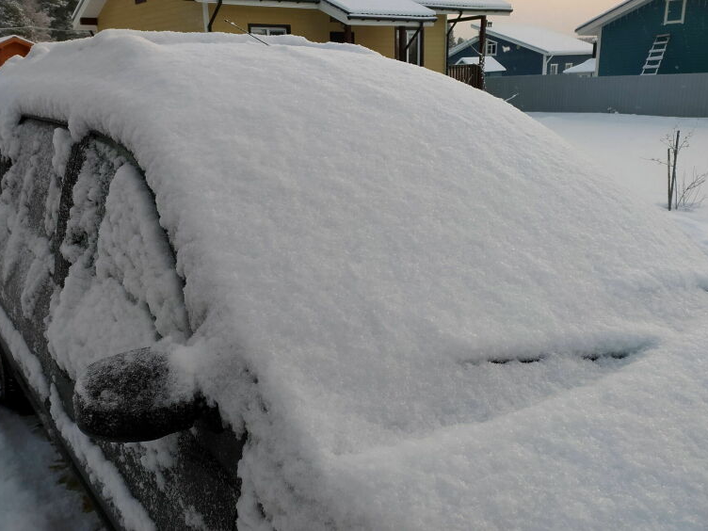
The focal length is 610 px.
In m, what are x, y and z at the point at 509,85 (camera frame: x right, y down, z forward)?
(6.76, -7.83, 26.55)

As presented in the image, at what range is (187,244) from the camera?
1.32 m

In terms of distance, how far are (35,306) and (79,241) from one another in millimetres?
392

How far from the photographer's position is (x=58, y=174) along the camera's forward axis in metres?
2.01

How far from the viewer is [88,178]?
1.80 metres

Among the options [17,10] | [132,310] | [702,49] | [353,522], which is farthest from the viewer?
[17,10]

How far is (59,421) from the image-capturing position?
1928mm

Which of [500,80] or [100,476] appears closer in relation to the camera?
[100,476]

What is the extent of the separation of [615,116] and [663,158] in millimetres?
10364

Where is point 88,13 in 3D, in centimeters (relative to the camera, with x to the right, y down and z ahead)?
(-904, -859, 2093)

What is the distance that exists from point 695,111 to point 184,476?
22620 millimetres

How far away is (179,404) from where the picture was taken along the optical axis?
1.16m

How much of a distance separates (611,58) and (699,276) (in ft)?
95.3

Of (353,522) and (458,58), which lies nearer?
(353,522)

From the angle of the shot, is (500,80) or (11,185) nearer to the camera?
(11,185)

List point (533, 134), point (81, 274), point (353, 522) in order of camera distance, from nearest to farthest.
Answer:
1. point (353, 522)
2. point (81, 274)
3. point (533, 134)

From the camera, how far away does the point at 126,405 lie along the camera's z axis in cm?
115

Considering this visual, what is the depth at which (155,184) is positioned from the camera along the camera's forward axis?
145cm

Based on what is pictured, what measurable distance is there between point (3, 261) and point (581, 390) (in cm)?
220

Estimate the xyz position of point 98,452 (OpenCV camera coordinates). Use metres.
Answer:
(-0.70, 0.52, 1.69)

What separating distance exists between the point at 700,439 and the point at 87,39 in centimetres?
250

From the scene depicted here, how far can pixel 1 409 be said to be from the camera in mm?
3071

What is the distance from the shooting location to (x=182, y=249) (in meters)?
1.33
